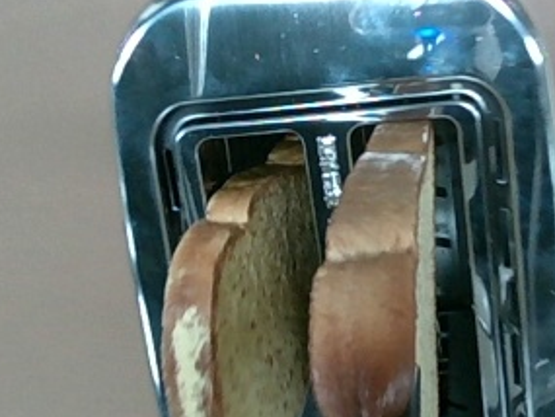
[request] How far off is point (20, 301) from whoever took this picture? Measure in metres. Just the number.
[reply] 0.513
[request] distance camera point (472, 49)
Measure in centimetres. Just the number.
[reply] 23.0
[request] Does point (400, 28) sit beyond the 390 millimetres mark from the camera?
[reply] no
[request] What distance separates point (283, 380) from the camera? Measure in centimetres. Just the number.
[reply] 27.8
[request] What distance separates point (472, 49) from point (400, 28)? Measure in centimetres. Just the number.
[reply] 2.4
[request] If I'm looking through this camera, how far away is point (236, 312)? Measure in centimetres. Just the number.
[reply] 24.3
